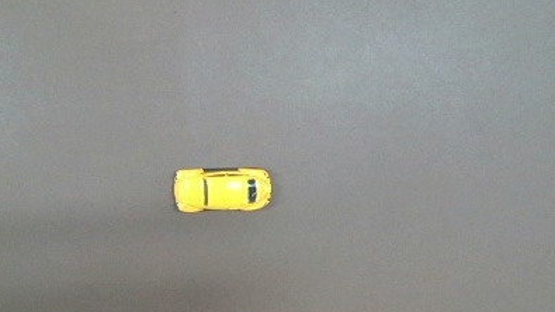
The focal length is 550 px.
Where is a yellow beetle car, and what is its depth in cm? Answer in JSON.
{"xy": [240, 189], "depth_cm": 57.8}
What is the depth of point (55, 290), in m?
0.63
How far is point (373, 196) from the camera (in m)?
0.61
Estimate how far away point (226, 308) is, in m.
0.64
